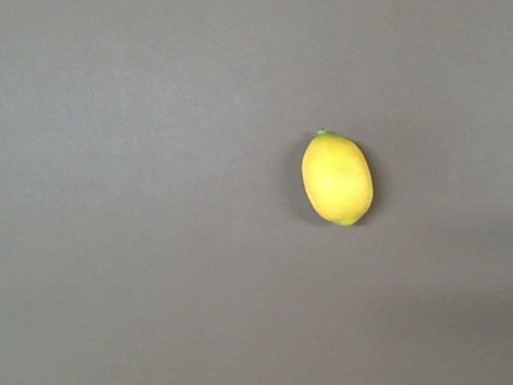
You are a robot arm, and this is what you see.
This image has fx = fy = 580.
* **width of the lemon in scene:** 61 millimeters
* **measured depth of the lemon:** 520 millimeters
